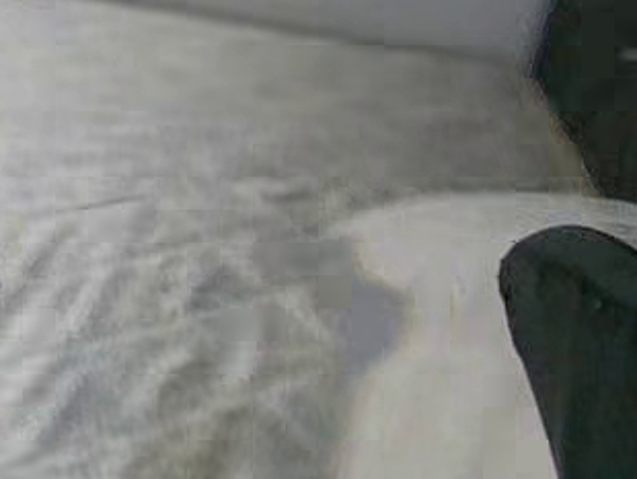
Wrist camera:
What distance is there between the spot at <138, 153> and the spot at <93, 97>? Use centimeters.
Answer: 16.8
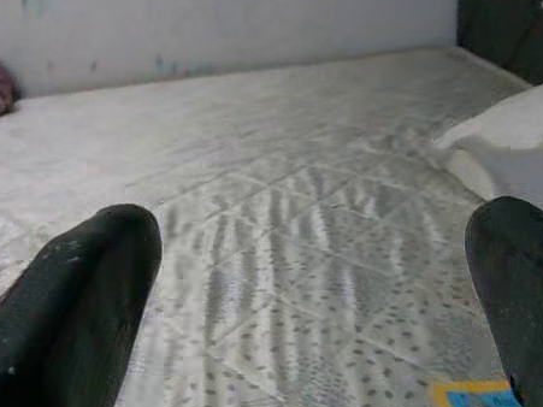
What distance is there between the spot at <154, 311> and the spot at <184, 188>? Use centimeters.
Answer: 28.7
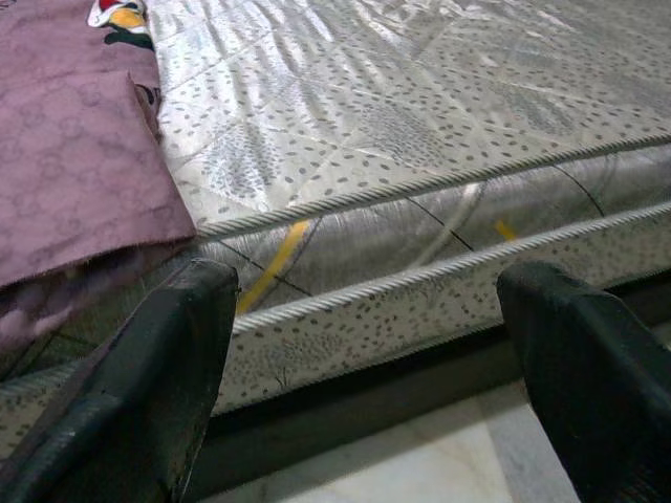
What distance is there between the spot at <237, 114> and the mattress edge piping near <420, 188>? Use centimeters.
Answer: 18.9
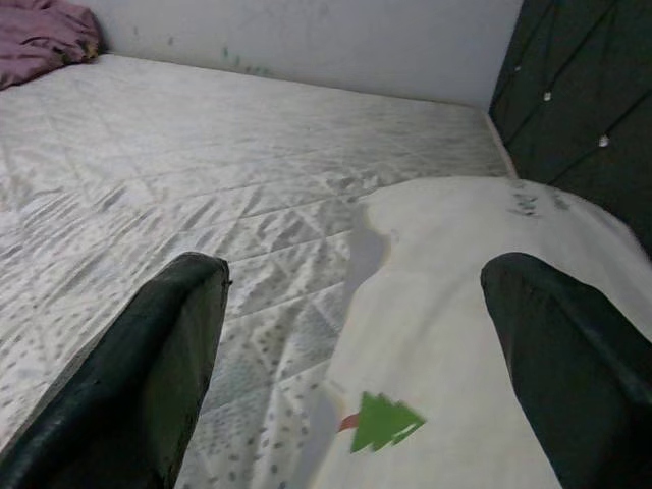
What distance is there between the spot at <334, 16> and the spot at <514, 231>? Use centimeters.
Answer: 104.2
